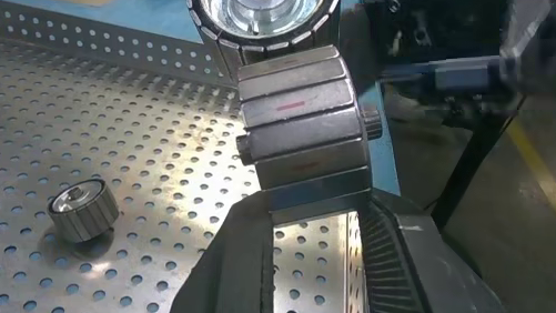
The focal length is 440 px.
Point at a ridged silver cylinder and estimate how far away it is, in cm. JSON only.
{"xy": [82, 219], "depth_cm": 23.0}
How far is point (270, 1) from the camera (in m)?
0.136
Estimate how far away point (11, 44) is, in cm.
41.9
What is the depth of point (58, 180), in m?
0.282
